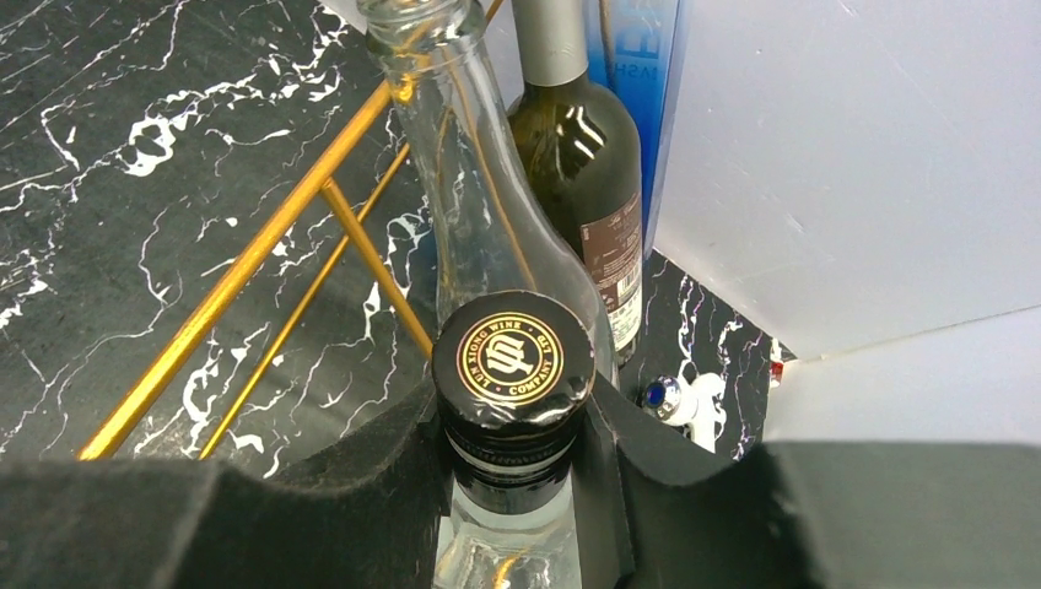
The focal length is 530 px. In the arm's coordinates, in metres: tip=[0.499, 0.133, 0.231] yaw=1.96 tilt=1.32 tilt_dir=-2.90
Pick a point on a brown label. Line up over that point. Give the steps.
Brown label: pixel (613, 248)
Where the gripper would land: (341, 454)
Offset right in the picture ≈ 0.097 m
Offset up in the picture ≈ 0.093 m
Picture right, in the arm's axes = (cos(yaw), sin(yaw)) = (cos(1.96), sin(1.96)) = (-0.379, 0.925)
Picture up, in the arm's axes = (-sin(yaw), cos(yaw)) = (-0.925, -0.379)
Move = offset right × picture right + offset up × picture up = 0.097 × (-0.379, 0.925) + 0.093 × (-0.925, -0.379) = (-0.123, 0.054) m
New position = tip + move = (0.499, 0.133) + (-0.123, 0.054) = (0.376, 0.187) m
Length of the move = √((-0.123)² + 0.054²) = 0.134 m
Lined up already (within 0.02 m)? 0.134 ≥ 0.02, so no
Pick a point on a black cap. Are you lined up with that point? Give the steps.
Black cap: pixel (514, 368)
Where the gripper would land: (341, 454)
Offset right in the picture ≈ -0.021 m, ignoring height (the point only appears right of the landing spot because of the viewpoint)
Offset up in the picture ≈ -0.013 m, ignoring height (the point only appears above the landing spot because of the viewpoint)
Picture right, in the arm's axes = (cos(yaw), sin(yaw)) = (cos(1.96), sin(1.96)) = (-0.379, 0.925)
Picture up, in the arm's axes = (-sin(yaw), cos(yaw)) = (-0.925, -0.379)
Move = offset right × picture right + offset up × picture up = -0.021 × (-0.379, 0.925) + (-0.013) × (-0.925, -0.379) = (0.020, -0.014) m
New position = tip + move = (0.499, 0.133) + (0.020, -0.014) = (0.519, 0.119) m
Length of the move = √(0.020² + (-0.014)²) = 0.024 m
Lined up (within 0.02 m)? 0.024 ≥ 0.02, so no
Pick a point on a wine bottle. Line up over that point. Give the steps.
Wine bottle: pixel (576, 135)
Where the gripper would land: (341, 454)
Offset right in the picture ≈ 0.051 m
Offset up in the picture ≈ 0.125 m
Picture right, in the arm's axes = (cos(yaw), sin(yaw)) = (cos(1.96), sin(1.96)) = (-0.379, 0.925)
Picture up, in the arm's axes = (-sin(yaw), cos(yaw)) = (-0.925, -0.379)
Move = offset right × picture right + offset up × picture up = 0.051 × (-0.379, 0.925) + 0.125 × (-0.925, -0.379) = (-0.135, 0.000) m
New position = tip + move = (0.499, 0.133) + (-0.135, 0.000) = (0.364, 0.133) m
Length of the move = √((-0.135)² + 0.000²) = 0.135 m
Lined up already (within 0.02 m)? 0.135 ≥ 0.02, so no
